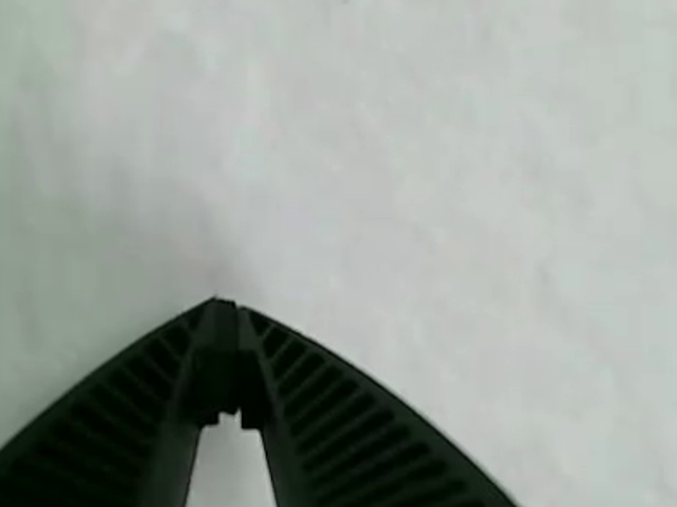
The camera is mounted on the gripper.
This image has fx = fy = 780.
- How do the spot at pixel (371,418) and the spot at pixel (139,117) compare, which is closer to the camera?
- the spot at pixel (371,418)
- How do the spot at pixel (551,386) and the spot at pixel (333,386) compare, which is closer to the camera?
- the spot at pixel (333,386)
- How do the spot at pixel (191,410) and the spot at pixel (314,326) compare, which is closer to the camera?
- the spot at pixel (191,410)
